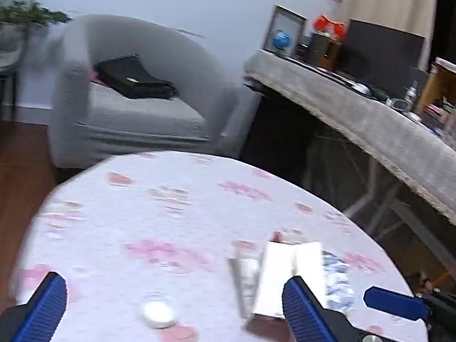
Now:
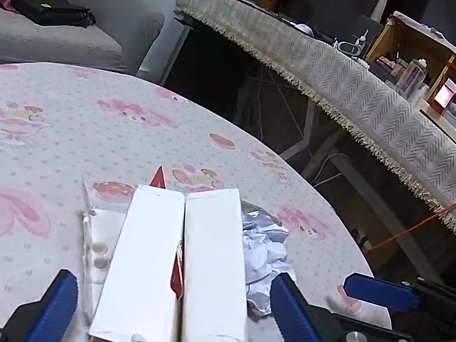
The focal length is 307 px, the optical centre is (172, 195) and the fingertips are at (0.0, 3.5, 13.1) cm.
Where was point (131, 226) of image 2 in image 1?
[268, 267]
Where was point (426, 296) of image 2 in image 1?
[436, 307]
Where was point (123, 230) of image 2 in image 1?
[265, 266]
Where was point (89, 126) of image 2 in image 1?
[218, 203]
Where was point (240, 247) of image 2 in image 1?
[322, 271]
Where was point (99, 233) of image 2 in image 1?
[245, 271]
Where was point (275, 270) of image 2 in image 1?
[340, 288]
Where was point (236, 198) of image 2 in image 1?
[318, 247]
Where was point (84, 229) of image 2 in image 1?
[237, 269]
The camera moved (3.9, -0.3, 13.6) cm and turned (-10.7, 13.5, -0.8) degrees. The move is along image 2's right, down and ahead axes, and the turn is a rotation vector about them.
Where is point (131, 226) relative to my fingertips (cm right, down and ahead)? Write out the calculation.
Same point in image 1: (268, 267)
Lens distortion: too large to triangulate
Estimated depth: about 13.3 cm
Right of the camera = (x - centre x) * depth / focal length = (131 - 172) * 13.3 / 307 = -1.8 cm
Down from the camera = (y - centre y) * depth / focal length = (226 - 195) * 13.3 / 307 = 1.3 cm
Offset = (right, down, depth) - fingertips = (-1.8, 1.3, 13.3) - (0.0, 3.5, 13.1) = (-1.8, -2.2, 0.2) cm
Between the fingers? no
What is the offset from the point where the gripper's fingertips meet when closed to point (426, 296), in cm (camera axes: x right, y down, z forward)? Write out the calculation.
Same point in image 1: (436, 307)
Lens distortion: too large to triangulate
Estimated depth: about 14.8 cm
Right of the camera: about 17.5 cm
Down from the camera: about 7.0 cm
Offset = (right, down, depth) - fingertips = (17.5, 7.0, 14.8) - (0.0, 3.5, 13.1) = (17.5, 3.5, 1.7) cm
Between the fingers? no
